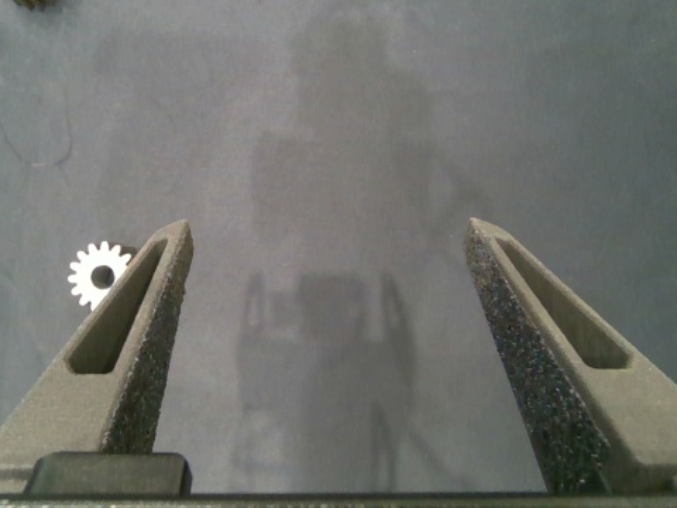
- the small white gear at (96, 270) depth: 27.4 centimeters.
